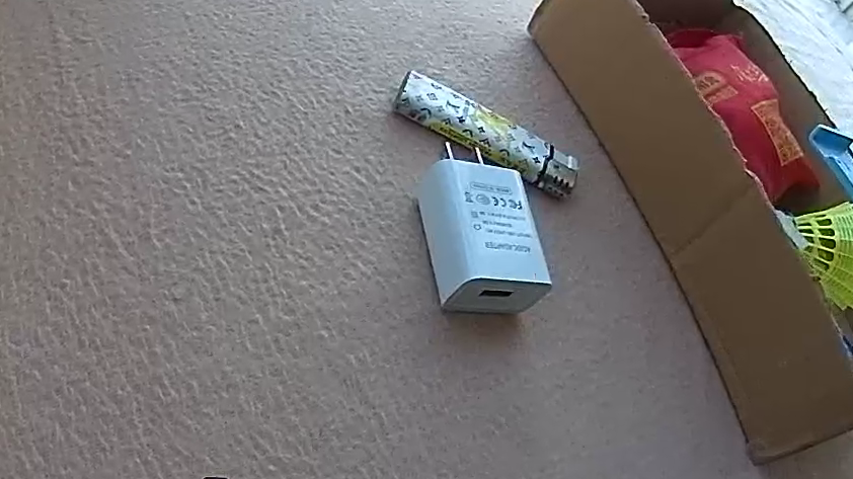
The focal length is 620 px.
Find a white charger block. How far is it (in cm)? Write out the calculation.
Location: (484, 247)
Edge pixels: (466, 162), (500, 312)
Apparent size = sqrt((500 - 466)^2 + (312 - 162)^2) = 154 px
Physical size ≈ 5.2 cm
Distance from the camera = focal length * physical size / apparent size = 620 * 5.2 / 154 = 20.9 cm
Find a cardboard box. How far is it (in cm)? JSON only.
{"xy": [766, 320], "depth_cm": 21.1}
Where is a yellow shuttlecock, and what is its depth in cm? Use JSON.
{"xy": [845, 256], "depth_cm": 25.4}
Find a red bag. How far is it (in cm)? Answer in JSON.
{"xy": [732, 87], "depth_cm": 27.1}
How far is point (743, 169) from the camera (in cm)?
20.5
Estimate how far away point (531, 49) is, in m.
0.30
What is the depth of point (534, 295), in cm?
20.2
